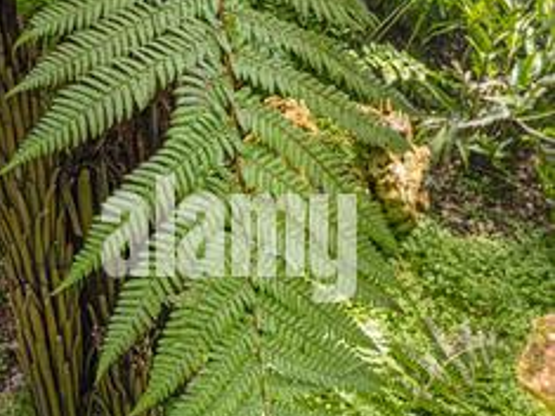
what depth is the rock at pixel (400, 176) at
2.83 m

